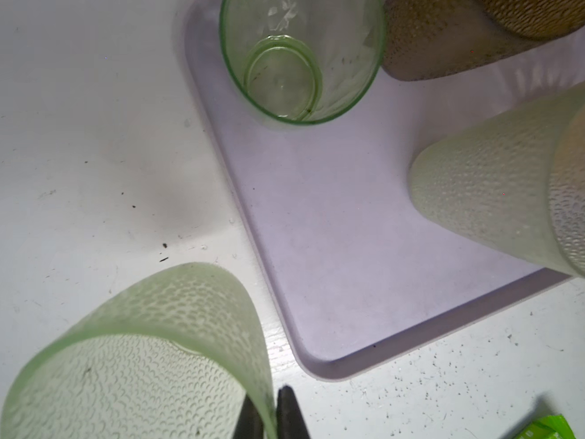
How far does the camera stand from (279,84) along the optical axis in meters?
0.207

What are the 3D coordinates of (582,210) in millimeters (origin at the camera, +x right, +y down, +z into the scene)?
(110, -3, 125)

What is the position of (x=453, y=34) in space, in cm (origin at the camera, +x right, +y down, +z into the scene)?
(7.3, -7.9, 14.6)

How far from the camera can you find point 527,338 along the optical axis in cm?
27.1

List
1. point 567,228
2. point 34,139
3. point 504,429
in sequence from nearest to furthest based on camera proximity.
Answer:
point 567,228, point 34,139, point 504,429

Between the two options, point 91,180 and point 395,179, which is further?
point 395,179

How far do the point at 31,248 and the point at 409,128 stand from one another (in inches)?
10.92

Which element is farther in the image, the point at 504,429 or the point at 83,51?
the point at 504,429

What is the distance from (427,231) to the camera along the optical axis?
0.239 metres

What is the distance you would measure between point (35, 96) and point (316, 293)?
0.751ft

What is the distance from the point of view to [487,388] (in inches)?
10.66

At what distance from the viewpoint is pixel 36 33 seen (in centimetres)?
18.1

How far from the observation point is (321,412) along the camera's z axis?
0.246 m

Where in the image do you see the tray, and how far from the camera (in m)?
(328, 246), 0.227 m

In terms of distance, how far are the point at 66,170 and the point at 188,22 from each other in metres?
0.122

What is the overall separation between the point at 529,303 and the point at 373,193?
0.166 metres

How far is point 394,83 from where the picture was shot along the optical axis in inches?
8.73

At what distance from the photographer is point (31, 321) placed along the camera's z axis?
19.7 cm
